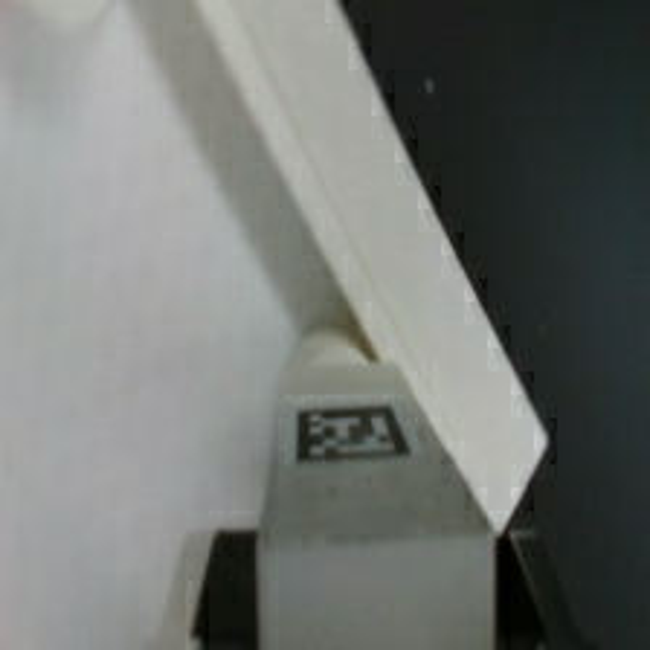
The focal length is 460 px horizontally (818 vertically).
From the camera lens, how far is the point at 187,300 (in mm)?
143

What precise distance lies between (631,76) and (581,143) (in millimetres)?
23

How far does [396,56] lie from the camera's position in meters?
0.152

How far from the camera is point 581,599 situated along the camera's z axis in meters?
0.173

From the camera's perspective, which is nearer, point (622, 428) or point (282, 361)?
point (282, 361)

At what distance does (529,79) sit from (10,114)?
16.4 cm

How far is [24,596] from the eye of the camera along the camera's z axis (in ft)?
0.468

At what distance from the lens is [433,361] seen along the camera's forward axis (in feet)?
0.422

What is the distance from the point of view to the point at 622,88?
0.164 metres

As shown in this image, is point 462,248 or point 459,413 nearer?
point 459,413

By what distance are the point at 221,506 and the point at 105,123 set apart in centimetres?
7.5

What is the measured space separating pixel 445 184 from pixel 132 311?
0.343 ft

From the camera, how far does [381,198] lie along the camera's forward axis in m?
0.124

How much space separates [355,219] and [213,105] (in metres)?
0.051

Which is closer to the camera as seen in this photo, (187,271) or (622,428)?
(187,271)

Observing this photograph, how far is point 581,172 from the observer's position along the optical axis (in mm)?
163

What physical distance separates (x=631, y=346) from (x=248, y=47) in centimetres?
14.9

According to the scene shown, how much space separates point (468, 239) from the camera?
159 millimetres

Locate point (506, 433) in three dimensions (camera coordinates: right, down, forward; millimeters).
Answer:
(51, 19, 133)

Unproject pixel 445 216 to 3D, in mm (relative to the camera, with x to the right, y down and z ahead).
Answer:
(40, -20, 158)

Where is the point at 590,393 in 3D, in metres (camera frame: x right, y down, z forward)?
(0.096, 0.015, 0.169)
